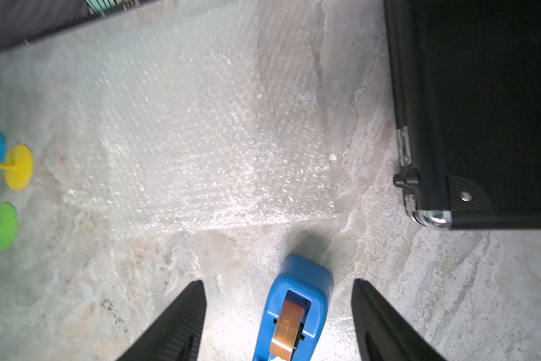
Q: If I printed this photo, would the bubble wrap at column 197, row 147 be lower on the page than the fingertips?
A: no
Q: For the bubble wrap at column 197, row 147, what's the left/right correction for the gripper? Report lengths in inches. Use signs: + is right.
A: -4.1
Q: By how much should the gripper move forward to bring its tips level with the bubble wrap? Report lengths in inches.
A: 8.0
